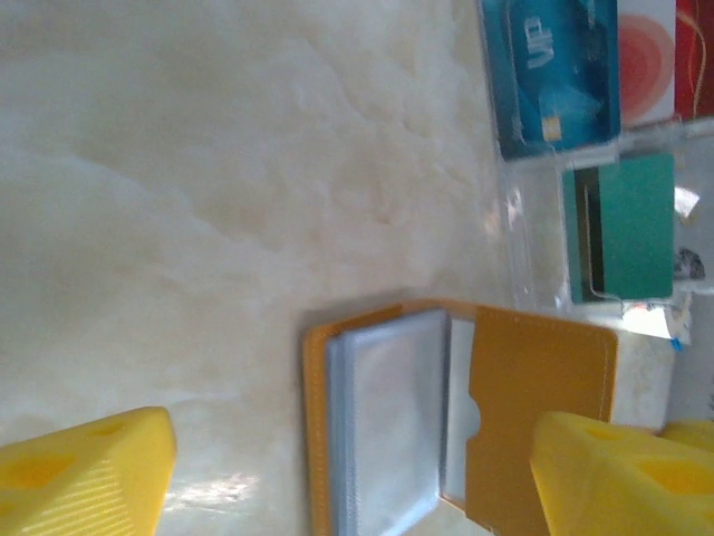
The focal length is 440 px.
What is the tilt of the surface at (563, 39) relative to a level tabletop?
62°
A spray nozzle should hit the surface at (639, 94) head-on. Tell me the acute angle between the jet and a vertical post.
55°
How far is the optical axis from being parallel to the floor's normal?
43°
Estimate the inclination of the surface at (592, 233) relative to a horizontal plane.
61°
